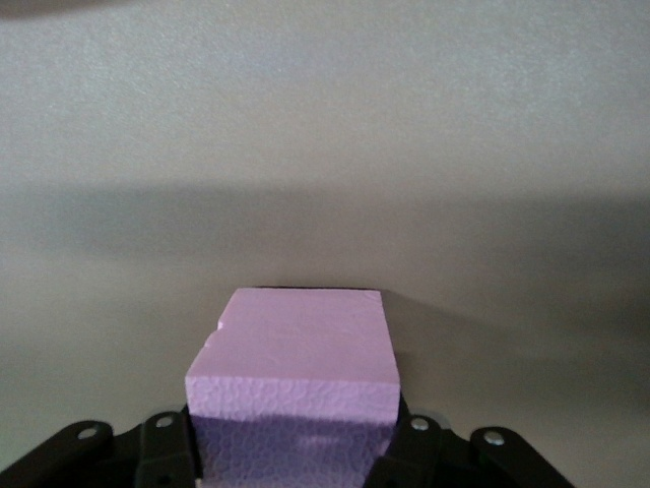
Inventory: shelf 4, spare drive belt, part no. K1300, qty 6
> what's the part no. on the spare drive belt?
The part number is K1300.
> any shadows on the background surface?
Yes, there are darker shadow areas across it.
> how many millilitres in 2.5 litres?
2500 mL
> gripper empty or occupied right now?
It's occupied, with a pink block between the fingers.
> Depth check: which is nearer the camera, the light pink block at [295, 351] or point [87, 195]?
The light pink block at [295, 351].
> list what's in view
A pink block, two black gripper fingers with screws, and a plain greyish-beige surface.
